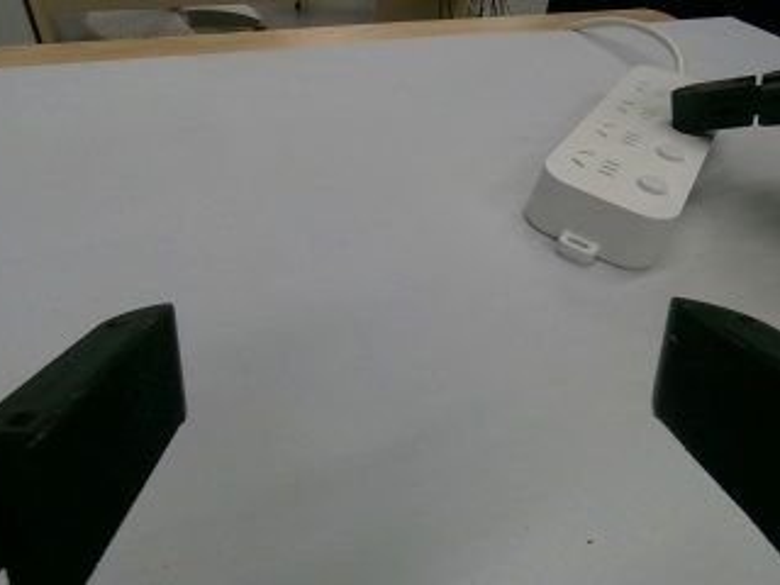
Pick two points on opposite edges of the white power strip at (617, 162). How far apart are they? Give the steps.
True size ≈ 6.3 cm
Endpoints: (566, 139), (686, 194)
Size in pixels = √((686 − 566)² + (194 − 139)²) = 132 px
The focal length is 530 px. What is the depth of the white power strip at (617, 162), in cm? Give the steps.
Distance from the camera = focal length × true size ÷ size in pixels = 530 × 6.3 ÷ 132 = 25.3 cm
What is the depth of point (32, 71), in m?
0.342
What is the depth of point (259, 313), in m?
0.214
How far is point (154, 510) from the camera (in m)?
0.156
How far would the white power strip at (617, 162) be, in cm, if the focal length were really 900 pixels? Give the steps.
Distance from the camera = focal length × true size ÷ size in pixels = 900 × 6.3 ÷ 132 = 43.0 cm
